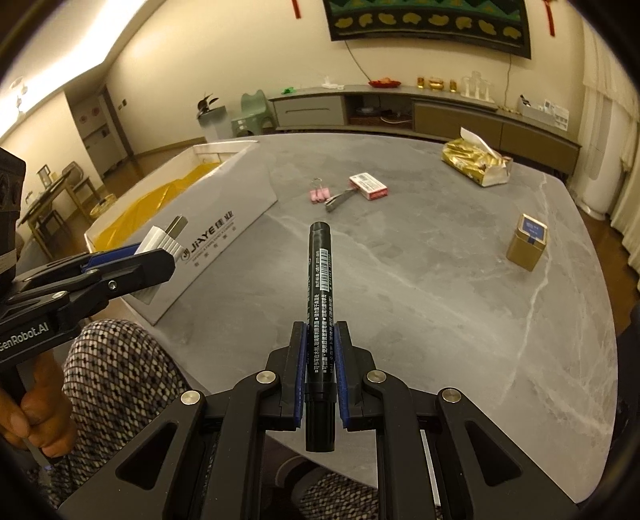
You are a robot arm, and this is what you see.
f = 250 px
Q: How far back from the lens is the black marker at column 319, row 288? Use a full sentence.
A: The distance from the camera to the black marker at column 319, row 288 is 0.132 metres.
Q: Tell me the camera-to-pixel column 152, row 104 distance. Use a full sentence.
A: From the lens, pixel column 152, row 104 is about 2.599 metres away.
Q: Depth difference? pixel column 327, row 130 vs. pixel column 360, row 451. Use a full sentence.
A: Compared with pixel column 360, row 451, pixel column 327, row 130 is farther from the lens by 1.586 metres.
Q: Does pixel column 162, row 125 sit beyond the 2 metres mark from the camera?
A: Yes
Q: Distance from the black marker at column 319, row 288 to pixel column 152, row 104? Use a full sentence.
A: The Euclidean distance from pixel column 152, row 104 to the black marker at column 319, row 288 measures 4.374 metres.
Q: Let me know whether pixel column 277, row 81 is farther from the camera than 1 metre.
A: Yes
